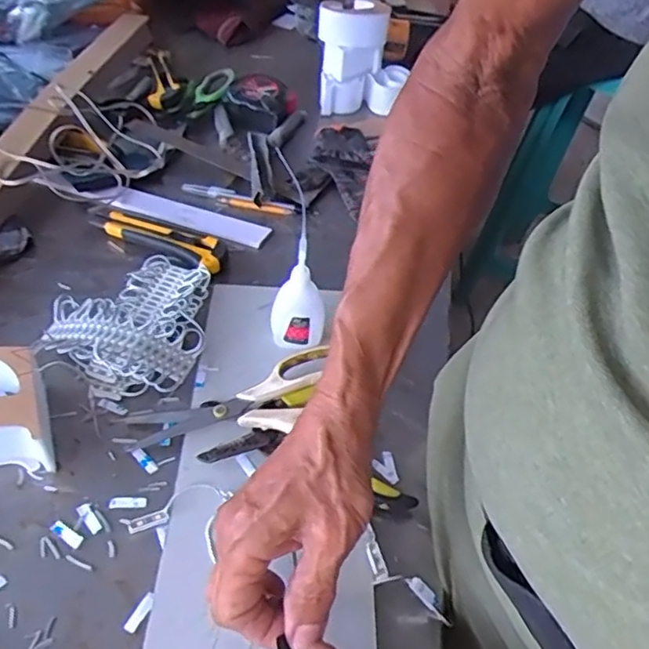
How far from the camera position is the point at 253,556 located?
1.016 feet

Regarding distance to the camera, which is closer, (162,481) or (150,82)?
(162,481)

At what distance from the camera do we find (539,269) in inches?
11.90

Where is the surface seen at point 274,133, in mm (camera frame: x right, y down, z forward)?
(-63, -242, 795)

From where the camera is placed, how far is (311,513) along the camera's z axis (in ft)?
1.027

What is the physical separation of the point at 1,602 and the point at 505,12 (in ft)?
1.461

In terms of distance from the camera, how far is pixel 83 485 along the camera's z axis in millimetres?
448

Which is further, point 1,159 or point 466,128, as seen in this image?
point 1,159

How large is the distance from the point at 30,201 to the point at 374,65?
49.3 cm

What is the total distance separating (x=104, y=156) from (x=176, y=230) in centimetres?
14.0

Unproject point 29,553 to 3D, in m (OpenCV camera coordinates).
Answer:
(-0.194, 0.151, 0.411)

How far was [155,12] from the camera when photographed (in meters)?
0.999

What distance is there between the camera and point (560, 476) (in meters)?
0.248

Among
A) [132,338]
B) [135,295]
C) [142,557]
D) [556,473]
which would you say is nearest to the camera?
[556,473]

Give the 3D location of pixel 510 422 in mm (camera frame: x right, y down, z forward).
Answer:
(80, 42, 270)

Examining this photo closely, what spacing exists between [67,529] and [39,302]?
23.2 cm

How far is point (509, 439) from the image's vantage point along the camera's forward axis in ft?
0.886

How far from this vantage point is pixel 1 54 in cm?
89.1

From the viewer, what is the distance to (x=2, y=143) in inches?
25.52

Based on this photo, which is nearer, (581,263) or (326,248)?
(581,263)

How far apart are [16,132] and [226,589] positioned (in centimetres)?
55.5

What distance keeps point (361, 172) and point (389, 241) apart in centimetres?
41.9

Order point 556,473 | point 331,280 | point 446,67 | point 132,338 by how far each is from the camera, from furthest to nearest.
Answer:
point 331,280 → point 132,338 → point 446,67 → point 556,473
